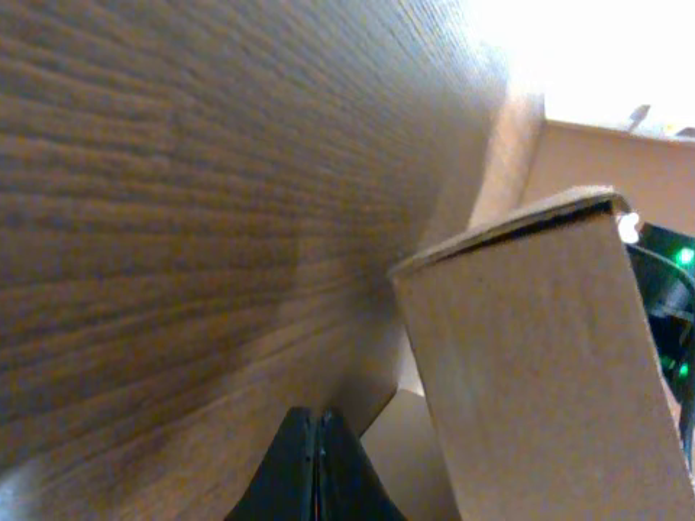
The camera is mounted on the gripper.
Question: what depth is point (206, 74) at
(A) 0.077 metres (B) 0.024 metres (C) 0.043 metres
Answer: A

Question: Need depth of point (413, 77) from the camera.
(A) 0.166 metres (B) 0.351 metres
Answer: A

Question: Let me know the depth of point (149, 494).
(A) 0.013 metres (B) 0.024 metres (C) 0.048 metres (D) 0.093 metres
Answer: D

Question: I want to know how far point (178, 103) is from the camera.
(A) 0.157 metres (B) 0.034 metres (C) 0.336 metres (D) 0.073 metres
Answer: D

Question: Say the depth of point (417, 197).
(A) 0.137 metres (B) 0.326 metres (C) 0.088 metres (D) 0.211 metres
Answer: D

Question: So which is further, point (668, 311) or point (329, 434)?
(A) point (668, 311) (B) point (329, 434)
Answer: A

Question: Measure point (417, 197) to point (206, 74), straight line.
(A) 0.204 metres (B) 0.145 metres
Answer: B

